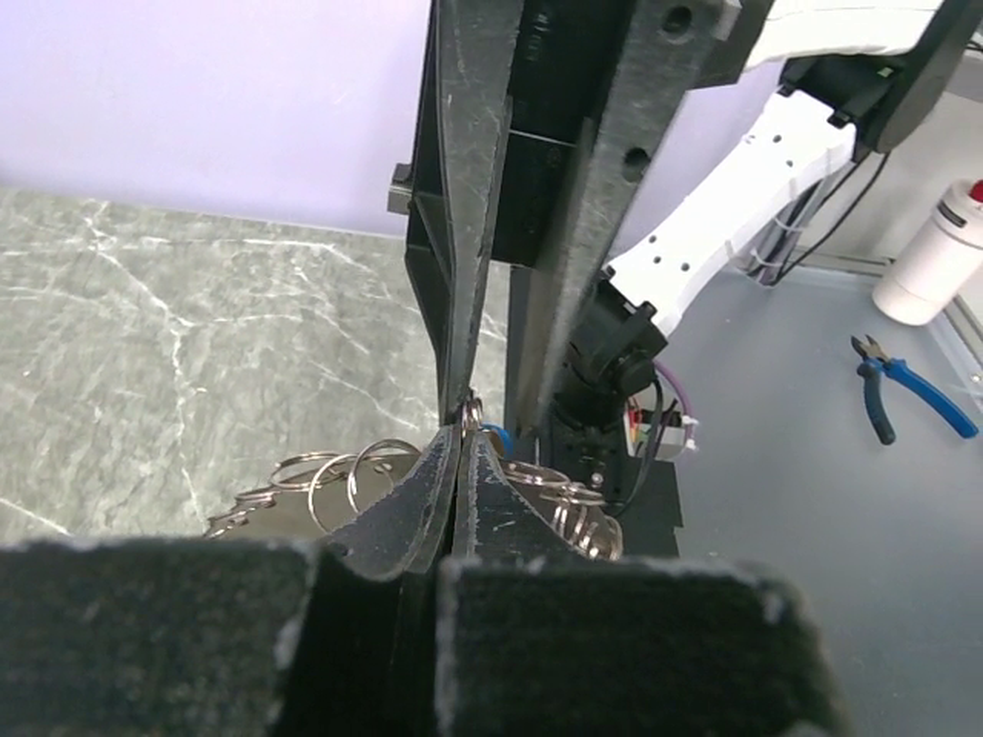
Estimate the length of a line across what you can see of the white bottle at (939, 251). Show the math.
Physical size ≈ 7.4 cm
Opposite edges: (917, 235), (972, 275)
Apparent size = √((972 - 917)² + (275 - 235)²) = 68 px
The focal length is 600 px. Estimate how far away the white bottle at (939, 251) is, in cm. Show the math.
Depth = focal length × physical size / apparent size = 600 × 7.4 / 68 = 65.3 cm
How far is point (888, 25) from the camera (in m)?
0.351
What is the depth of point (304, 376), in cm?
57.2
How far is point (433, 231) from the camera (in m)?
0.181
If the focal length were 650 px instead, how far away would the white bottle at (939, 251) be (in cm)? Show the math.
Depth = focal length × physical size / apparent size = 650 × 7.4 / 68 = 70.7 cm
